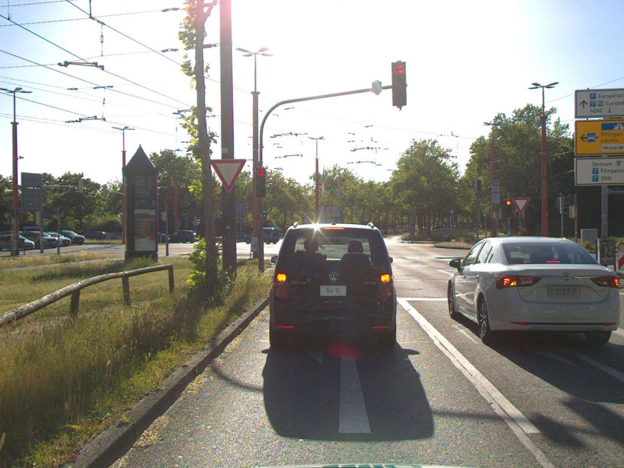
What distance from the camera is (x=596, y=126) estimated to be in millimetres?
21946

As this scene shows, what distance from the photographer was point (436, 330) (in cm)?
986

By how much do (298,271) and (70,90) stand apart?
17.5m

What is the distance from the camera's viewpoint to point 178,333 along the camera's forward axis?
27.9 ft

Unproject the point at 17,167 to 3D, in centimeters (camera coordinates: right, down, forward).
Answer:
(-2347, -508, 5133)

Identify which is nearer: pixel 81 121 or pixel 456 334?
pixel 456 334

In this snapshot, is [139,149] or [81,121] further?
[139,149]

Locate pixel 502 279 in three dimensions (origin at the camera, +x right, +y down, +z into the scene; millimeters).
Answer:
(2551, 578, 8343)

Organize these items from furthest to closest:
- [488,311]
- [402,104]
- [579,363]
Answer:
1. [402,104]
2. [488,311]
3. [579,363]

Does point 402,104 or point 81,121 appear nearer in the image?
point 402,104

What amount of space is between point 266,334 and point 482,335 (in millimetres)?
3237

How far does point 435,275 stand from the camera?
23.0 m

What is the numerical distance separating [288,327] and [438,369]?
1.99m

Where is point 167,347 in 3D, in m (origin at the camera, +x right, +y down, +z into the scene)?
(-1.69, 1.26, 7.43)

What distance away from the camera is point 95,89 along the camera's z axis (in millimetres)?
22164

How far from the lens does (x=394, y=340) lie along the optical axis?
834cm

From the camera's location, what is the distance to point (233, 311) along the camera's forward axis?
11169mm

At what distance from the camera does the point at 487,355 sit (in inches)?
313

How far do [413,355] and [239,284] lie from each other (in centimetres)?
659

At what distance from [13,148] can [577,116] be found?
4422cm

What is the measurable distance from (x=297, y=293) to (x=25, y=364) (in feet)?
11.8

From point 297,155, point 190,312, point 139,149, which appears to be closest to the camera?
point 190,312

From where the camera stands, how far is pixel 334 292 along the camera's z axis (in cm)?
797
